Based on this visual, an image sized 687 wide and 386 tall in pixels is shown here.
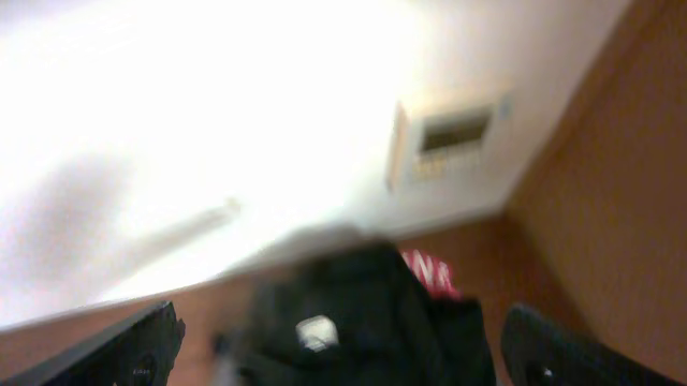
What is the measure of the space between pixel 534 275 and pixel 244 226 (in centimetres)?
43.3

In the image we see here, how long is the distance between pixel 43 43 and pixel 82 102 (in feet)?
0.154

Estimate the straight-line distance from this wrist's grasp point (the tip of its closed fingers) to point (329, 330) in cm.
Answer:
27.8

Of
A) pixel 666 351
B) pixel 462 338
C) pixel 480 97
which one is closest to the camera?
pixel 462 338

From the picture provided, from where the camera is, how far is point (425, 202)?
0.494m

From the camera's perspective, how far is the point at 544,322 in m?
0.078

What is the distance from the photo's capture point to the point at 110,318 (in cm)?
49.2

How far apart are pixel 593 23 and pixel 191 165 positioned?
15.86 inches

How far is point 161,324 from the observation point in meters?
0.086

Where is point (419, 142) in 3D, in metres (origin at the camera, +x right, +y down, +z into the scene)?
(0.088, -0.056, 0.391)

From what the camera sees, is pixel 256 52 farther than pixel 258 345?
No

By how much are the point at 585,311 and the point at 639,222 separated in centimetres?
16.4

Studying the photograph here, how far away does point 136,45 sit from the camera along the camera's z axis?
24.1 cm

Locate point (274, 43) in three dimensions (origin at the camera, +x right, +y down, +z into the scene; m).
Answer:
(-0.050, -0.113, 0.264)

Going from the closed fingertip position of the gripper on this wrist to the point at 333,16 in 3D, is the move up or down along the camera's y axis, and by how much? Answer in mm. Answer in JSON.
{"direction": "up", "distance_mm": 166}

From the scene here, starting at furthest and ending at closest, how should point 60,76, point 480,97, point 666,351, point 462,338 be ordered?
point 666,351 → point 480,97 → point 462,338 → point 60,76

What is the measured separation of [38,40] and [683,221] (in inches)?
22.76

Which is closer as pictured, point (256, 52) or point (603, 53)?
point (256, 52)

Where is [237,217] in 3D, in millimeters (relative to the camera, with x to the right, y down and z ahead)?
(-123, 30, 417)

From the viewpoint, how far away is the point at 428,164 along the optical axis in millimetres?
426

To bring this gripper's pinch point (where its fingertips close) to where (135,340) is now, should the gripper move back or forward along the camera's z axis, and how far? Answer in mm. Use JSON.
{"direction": "back", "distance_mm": 19}

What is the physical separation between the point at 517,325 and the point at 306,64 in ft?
0.824

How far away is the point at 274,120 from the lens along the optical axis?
12.61 inches

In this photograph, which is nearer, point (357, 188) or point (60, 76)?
point (60, 76)

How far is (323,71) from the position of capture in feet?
0.965

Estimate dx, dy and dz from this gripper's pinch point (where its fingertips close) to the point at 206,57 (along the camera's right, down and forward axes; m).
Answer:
(-0.100, -0.136, 0.165)

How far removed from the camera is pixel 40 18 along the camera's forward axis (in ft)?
0.704
